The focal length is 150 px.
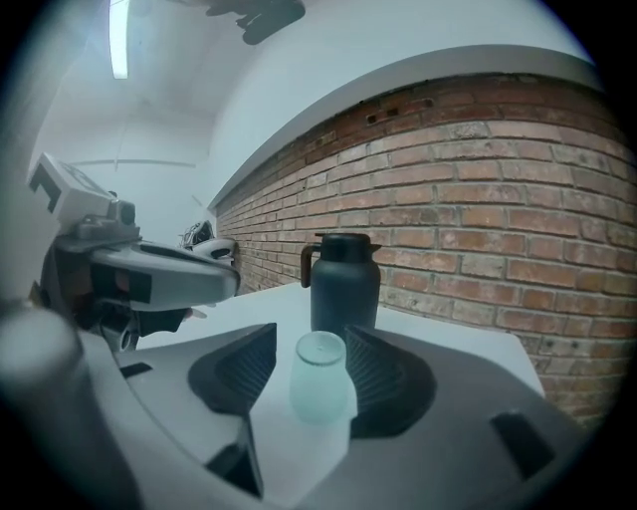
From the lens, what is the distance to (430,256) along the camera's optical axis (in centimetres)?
32.8

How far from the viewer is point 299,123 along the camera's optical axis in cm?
47.6

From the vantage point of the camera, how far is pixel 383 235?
41.4cm

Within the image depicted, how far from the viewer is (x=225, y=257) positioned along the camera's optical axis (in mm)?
1295

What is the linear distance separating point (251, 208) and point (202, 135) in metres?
2.103

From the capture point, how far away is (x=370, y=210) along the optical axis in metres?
0.436

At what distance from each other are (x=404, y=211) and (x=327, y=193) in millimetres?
287

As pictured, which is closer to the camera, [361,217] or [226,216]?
[361,217]

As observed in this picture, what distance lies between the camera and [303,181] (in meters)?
0.633

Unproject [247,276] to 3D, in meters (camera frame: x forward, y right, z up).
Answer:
(1.159, -0.537, -0.177)

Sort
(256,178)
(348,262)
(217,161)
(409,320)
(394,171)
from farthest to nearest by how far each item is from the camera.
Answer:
(217,161)
(256,178)
(394,171)
(409,320)
(348,262)

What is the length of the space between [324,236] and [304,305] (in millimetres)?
276

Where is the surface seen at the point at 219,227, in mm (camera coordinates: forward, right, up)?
(1812, -1259, 362)

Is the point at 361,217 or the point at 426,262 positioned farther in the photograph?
the point at 361,217

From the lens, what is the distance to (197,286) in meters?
0.084

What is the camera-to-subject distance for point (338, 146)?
48.7cm

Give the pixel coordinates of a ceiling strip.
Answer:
(119,41)

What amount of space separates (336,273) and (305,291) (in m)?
0.364
